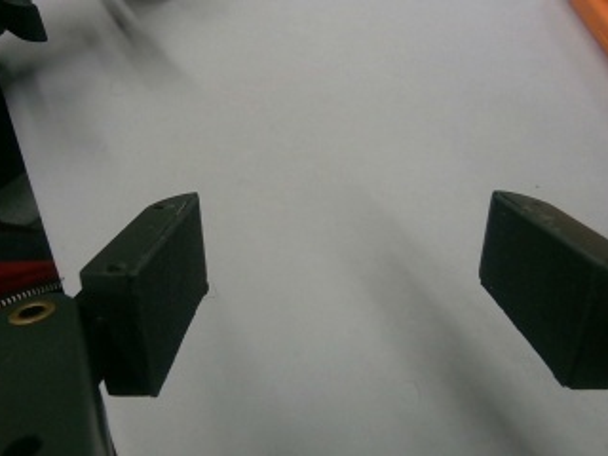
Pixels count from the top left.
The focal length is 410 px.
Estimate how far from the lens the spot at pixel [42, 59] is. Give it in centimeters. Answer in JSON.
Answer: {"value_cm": 35.2}
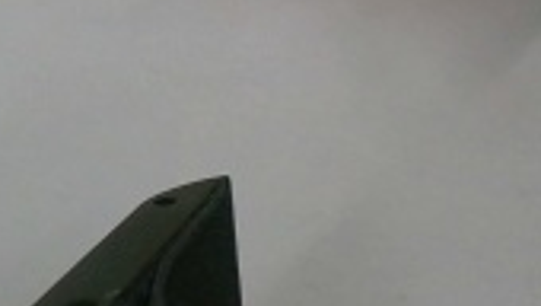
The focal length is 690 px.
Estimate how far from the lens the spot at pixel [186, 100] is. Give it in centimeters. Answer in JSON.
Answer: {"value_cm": 22.1}
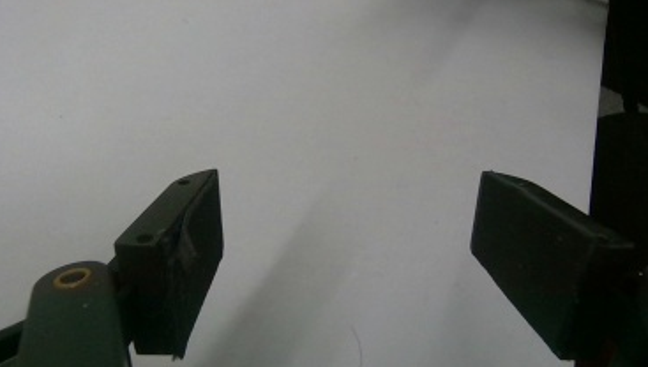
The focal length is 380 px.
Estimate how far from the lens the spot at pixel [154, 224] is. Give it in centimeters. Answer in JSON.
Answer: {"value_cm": 7.0}
